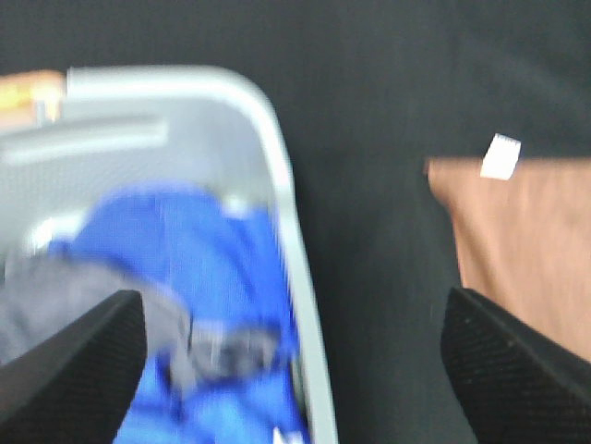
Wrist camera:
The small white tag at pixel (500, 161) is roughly 0.030m across.
